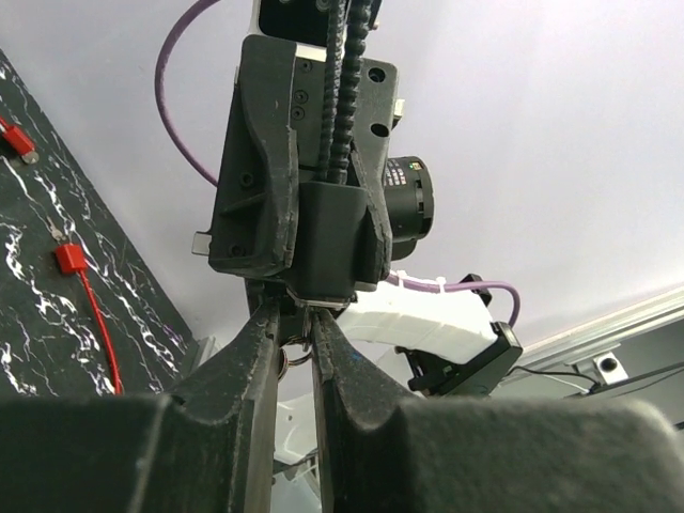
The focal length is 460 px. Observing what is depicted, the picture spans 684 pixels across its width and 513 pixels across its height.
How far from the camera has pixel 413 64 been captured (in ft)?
2.243

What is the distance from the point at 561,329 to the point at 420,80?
1.717 feet

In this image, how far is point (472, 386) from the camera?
476mm

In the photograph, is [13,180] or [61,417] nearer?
[61,417]

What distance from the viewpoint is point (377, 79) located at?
0.667 ft

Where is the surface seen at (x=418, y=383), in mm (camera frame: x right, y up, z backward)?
(80, -135, -498)

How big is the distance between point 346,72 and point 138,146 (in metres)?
0.660

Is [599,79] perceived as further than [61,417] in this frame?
Yes

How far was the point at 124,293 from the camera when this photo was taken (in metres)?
0.635

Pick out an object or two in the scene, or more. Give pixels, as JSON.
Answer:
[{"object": "key", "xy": [308, 325]}]

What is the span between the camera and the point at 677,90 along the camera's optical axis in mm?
728

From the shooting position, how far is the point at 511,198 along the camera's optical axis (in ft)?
2.543

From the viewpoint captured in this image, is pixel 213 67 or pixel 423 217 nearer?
pixel 423 217

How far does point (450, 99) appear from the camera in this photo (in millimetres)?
707

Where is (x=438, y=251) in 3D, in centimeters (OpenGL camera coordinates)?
(16.2, 0.8, -80.3)

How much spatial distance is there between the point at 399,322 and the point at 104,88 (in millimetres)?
573

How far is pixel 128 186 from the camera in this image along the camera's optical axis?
2.351 feet

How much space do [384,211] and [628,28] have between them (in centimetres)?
74.6
